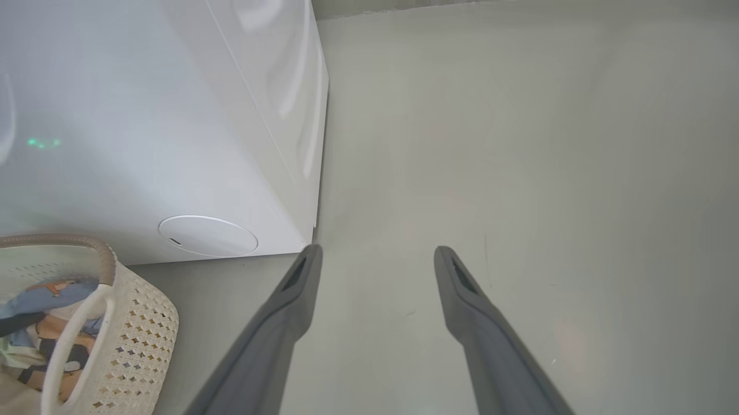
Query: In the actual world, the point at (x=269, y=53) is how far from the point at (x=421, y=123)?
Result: ~30.1 cm.
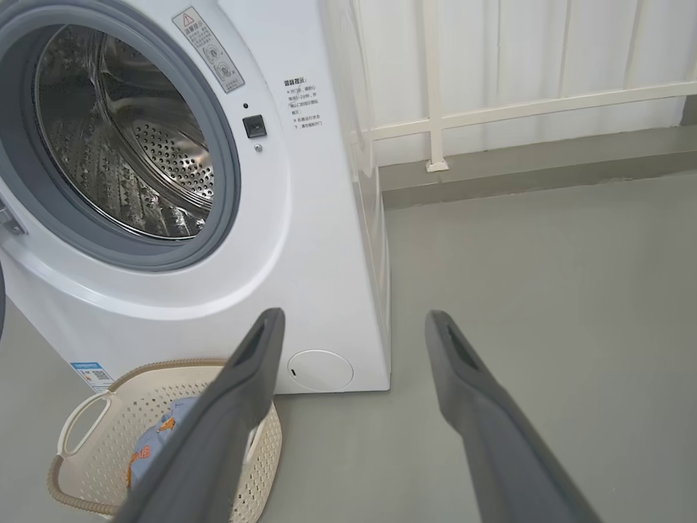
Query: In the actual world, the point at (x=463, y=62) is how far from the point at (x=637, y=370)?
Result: ~87.9 cm.
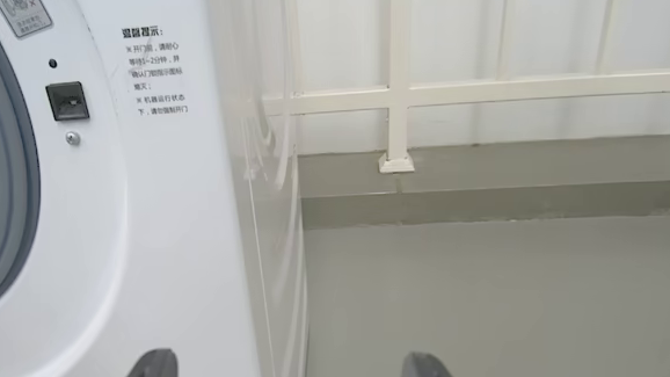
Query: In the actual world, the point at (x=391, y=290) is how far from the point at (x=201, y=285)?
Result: ~59.2 cm.
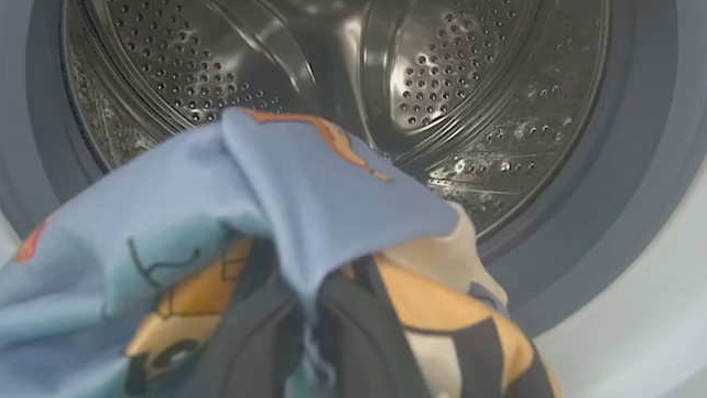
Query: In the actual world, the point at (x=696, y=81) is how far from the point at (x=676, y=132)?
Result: ~2.6 cm.
